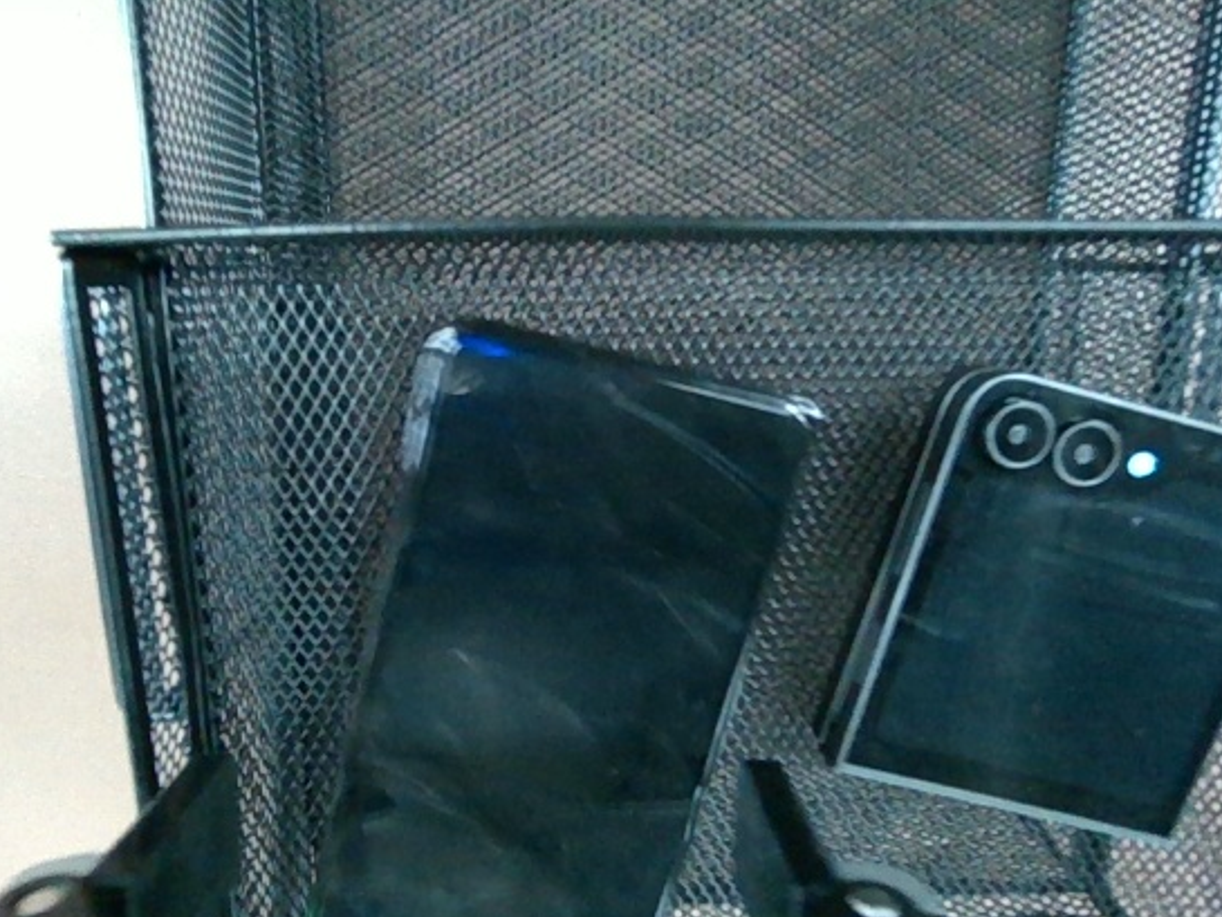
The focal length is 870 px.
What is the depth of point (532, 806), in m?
0.168
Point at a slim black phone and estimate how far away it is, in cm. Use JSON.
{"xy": [588, 530], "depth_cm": 15.8}
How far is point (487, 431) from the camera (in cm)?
15.4
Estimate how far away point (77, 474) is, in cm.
29.2
